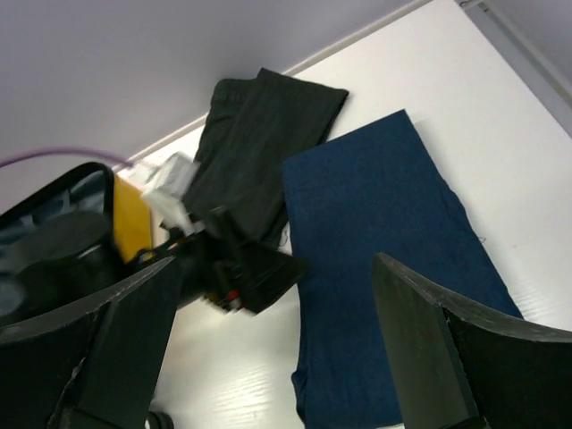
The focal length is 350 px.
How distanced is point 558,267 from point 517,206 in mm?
77

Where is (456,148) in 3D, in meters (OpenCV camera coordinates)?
(0.219, -0.089, 0.456)

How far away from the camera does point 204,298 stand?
1.082ft

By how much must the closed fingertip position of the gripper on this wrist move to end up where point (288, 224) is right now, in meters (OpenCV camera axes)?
(0.006, -0.008, 0.373)

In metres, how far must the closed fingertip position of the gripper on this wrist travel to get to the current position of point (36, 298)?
0.196

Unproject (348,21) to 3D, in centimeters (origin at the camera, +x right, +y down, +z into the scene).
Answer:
(10.9, -35.5, 63.4)

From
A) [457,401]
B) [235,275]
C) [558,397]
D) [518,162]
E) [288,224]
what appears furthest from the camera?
[288,224]

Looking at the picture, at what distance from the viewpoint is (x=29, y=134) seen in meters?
0.700

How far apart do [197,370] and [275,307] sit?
0.141 meters

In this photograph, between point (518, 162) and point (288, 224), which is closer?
point (518, 162)

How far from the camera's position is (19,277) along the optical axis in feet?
0.758

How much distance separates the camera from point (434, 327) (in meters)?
0.086

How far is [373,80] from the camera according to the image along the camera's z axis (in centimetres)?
57.1

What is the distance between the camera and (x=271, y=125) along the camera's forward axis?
0.587 meters

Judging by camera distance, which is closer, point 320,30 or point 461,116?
point 461,116

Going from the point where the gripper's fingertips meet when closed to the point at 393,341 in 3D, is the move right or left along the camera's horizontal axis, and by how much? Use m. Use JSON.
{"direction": "right", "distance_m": 0.041}

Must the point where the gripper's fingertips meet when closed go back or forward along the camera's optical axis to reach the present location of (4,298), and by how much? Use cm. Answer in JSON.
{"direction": "forward", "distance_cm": 8.4}

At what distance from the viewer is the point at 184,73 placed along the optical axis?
0.664m

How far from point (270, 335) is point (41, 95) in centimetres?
59.7

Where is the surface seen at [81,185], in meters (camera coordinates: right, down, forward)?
(-0.381, -0.059, 0.649)

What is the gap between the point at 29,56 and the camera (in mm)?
577

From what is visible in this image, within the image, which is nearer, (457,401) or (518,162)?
(457,401)

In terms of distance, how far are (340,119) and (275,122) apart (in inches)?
4.22

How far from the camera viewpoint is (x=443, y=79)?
20.18 inches

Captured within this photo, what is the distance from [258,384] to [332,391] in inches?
4.34

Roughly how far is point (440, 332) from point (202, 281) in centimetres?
25.8

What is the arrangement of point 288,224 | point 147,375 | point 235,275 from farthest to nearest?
1. point 288,224
2. point 235,275
3. point 147,375
